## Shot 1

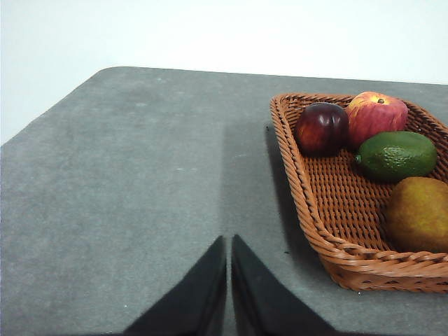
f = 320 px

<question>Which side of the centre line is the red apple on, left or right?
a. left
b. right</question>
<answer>b.</answer>
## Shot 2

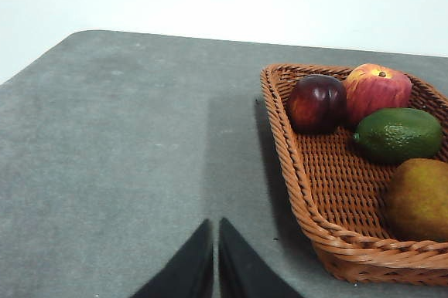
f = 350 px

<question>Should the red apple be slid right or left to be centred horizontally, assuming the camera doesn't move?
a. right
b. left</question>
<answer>b.</answer>
